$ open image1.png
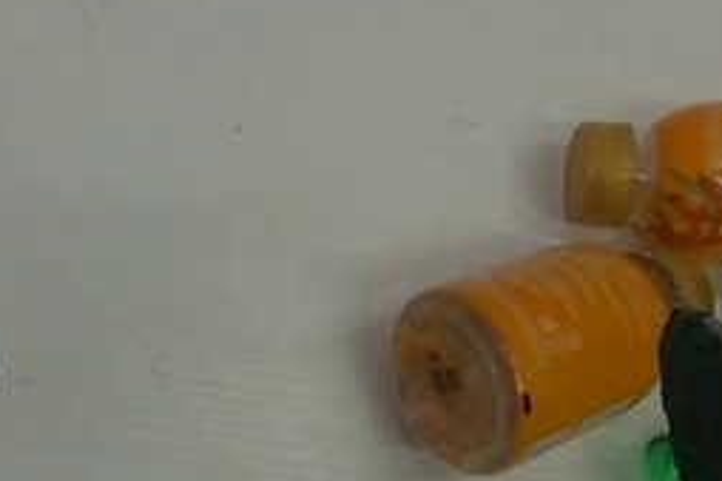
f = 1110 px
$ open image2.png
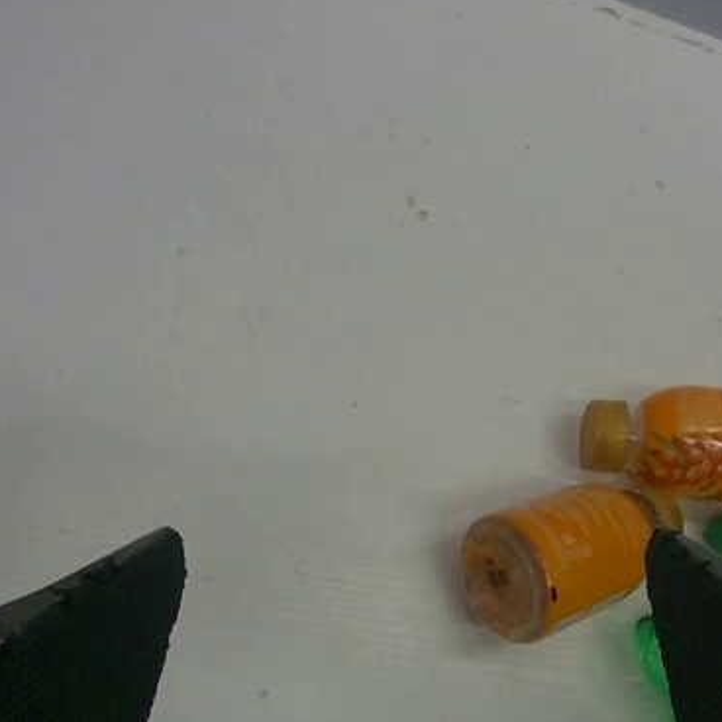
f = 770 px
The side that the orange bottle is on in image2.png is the right.
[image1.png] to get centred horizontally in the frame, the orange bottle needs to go left.
